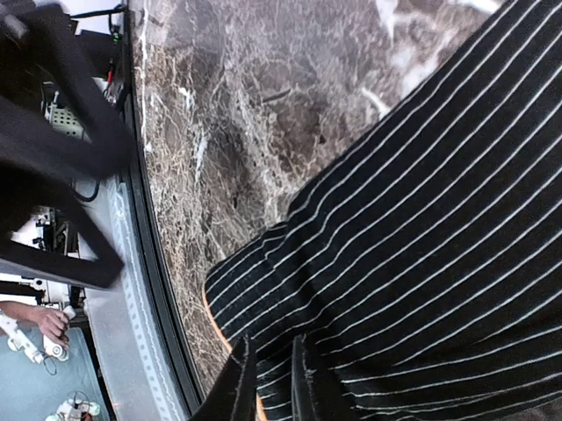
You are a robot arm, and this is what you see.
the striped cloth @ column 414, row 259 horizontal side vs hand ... right
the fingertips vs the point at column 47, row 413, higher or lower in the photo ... higher
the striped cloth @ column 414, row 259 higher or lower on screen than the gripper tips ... higher
